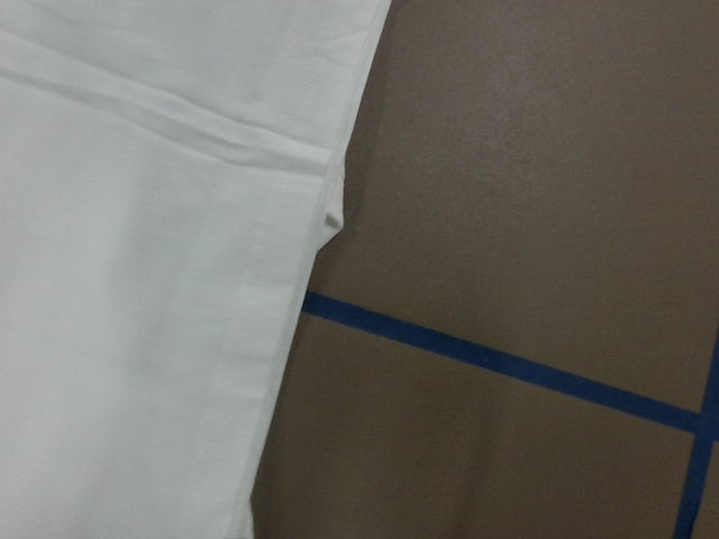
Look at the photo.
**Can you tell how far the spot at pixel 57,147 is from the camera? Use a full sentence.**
The spot at pixel 57,147 has a depth from the camera of 230 millimeters.

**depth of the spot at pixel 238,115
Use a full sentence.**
The distance from the camera to the spot at pixel 238,115 is 240 millimeters.

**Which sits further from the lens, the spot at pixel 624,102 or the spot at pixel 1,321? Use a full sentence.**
In terms of distance to the camera, between the spot at pixel 1,321 and the spot at pixel 624,102 the larger belongs to the spot at pixel 624,102.

